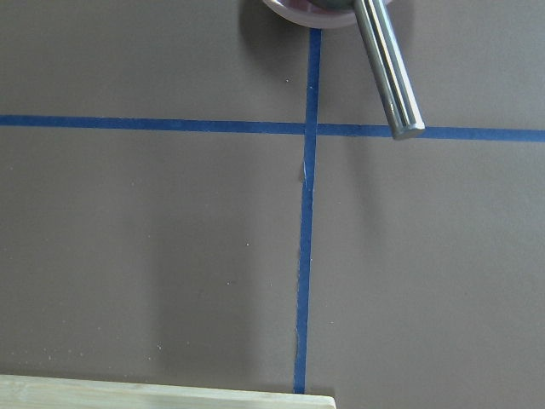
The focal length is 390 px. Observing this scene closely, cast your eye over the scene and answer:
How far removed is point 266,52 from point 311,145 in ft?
0.298

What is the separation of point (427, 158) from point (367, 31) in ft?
0.461

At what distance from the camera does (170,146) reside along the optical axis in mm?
354

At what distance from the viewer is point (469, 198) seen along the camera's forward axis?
33.9cm

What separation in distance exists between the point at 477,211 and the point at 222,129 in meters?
0.233

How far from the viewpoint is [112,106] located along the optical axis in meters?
0.356

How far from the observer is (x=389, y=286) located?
0.345 meters

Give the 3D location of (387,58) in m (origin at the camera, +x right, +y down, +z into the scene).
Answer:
(0.068, -0.087, 0.236)

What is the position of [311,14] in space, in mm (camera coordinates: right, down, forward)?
(27, -137, 285)

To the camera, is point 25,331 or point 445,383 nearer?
point 445,383

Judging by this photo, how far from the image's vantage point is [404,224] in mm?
343

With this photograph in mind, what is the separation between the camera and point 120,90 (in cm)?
35.5

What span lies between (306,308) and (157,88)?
0.779ft

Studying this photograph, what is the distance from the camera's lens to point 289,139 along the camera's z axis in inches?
13.66

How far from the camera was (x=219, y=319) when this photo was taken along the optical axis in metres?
0.355

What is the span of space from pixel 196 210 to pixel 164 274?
66 mm

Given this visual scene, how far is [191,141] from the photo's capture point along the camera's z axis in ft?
1.156

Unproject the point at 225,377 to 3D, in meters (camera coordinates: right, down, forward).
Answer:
(-0.044, 0.158, 0.356)

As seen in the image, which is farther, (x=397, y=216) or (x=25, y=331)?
(x=25, y=331)

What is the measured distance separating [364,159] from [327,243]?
0.262ft
